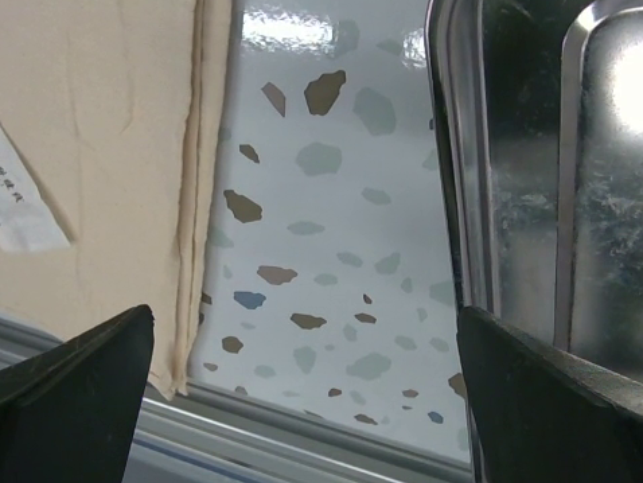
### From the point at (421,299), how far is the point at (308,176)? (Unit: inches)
3

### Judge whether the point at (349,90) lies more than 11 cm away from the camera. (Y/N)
Y

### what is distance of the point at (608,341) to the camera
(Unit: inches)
8

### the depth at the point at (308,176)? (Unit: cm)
22

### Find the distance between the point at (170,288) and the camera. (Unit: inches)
11

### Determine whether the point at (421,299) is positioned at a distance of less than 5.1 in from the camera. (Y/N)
N

